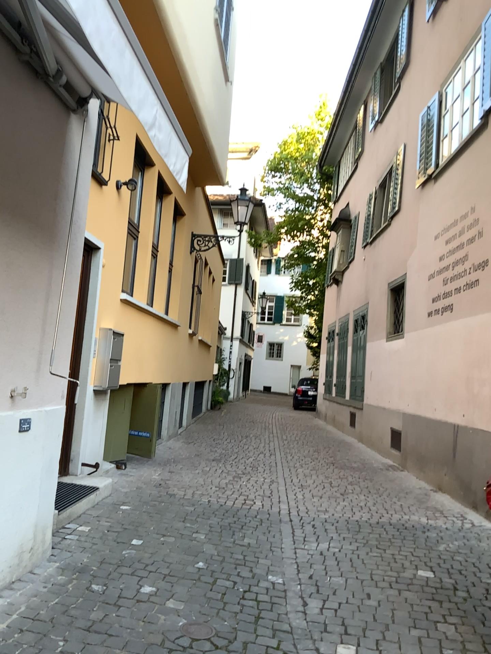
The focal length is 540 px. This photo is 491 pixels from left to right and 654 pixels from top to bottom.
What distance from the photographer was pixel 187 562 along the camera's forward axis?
12.3 ft

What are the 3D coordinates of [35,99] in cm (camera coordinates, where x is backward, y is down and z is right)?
(-299, -121, -115)

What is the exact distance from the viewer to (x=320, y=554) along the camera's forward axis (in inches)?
165

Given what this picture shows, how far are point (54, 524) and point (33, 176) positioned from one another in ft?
8.13

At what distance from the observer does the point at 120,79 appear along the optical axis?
214 cm

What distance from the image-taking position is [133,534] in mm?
4109

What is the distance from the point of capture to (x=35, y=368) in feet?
10.6

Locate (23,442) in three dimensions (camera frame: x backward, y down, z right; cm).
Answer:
(-313, 70, -127)

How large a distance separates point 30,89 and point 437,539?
4.53m

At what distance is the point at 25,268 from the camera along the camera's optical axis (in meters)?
3.06

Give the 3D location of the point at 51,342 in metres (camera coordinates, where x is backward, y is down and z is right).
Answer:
(-3.38, 0.14, -1.20)

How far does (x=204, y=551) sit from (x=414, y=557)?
1651 mm

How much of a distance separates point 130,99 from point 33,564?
272 centimetres

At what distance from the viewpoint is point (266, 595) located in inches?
134

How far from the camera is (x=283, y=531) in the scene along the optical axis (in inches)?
182

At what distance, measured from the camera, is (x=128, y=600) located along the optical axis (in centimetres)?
307
